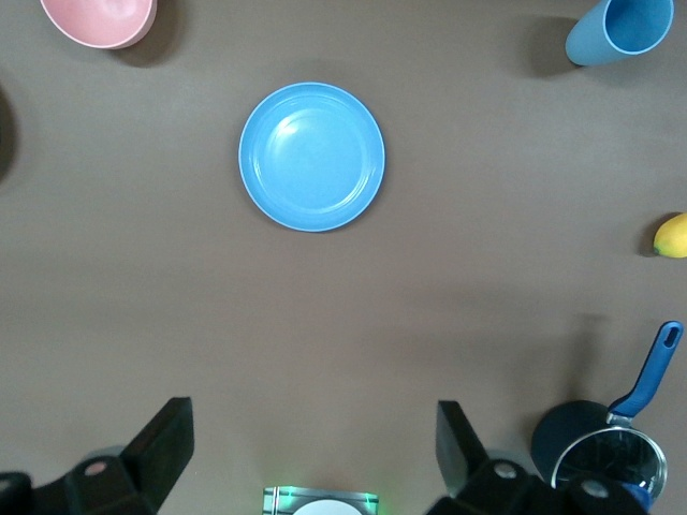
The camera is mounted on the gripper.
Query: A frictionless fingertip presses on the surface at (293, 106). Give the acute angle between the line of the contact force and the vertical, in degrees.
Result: 14 degrees
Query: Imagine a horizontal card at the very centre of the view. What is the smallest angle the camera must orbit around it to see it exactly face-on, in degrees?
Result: 11 degrees
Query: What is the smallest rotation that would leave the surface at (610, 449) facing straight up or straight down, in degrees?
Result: 9 degrees
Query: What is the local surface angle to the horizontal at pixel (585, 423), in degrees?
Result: 85 degrees
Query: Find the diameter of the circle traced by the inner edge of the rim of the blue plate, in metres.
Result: 0.182 meters
